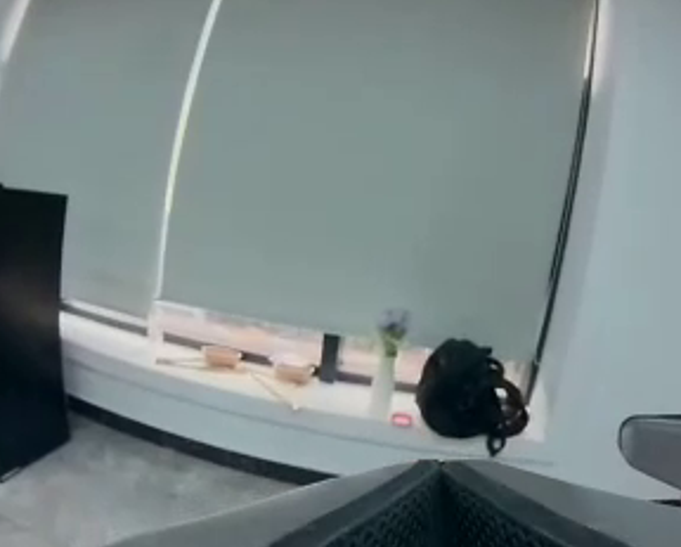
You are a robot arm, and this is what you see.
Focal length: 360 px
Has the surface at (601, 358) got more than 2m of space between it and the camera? no
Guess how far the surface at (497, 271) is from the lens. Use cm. Roughly 132.9cm from the viewpoint.
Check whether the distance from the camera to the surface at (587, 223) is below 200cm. yes
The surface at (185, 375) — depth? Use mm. Somewhere near 1445mm.
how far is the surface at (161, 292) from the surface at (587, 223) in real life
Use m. It's about 1.835m.
